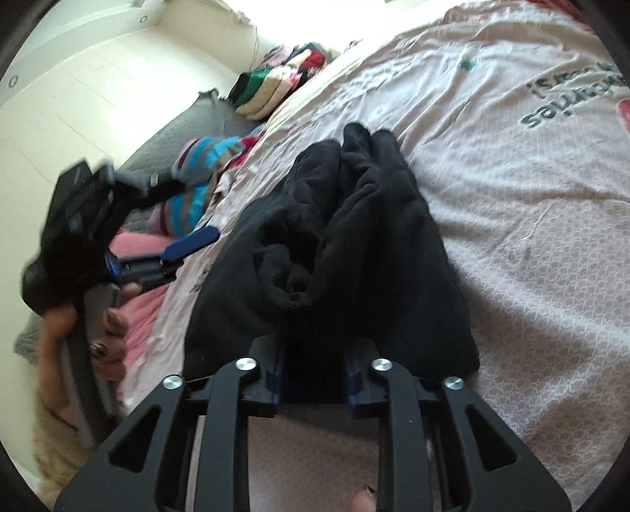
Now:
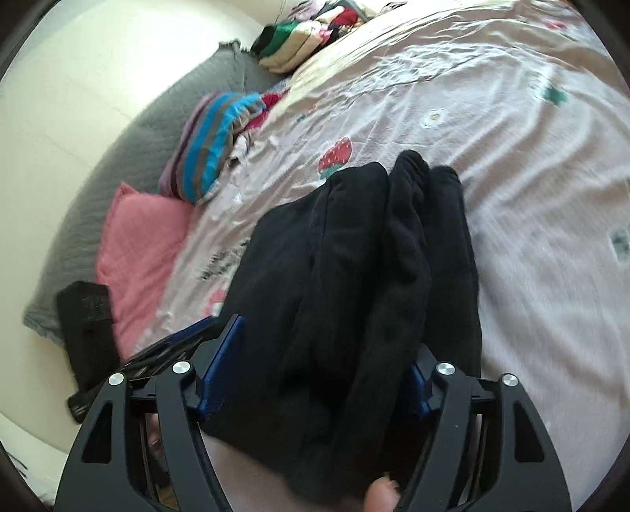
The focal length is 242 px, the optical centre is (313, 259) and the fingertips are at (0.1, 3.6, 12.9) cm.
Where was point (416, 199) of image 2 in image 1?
[361, 144]
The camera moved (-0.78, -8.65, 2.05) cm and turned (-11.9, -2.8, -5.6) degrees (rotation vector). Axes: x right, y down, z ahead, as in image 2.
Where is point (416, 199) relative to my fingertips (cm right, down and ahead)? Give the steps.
Match in image 1: (361, 144)
Lens distortion: too large to triangulate
Depth by eye ≈ 13.2 cm
Right of the camera ≈ 6.2 cm
Down from the camera ≈ -3.5 cm
From the fingertips = (right, down, depth) - fingertips = (6.2, -3.5, 13.2) - (0.1, 3.6, 12.9) = (6.1, -7.1, 0.3) cm
If I closed now, would that point be between the fingertips? no
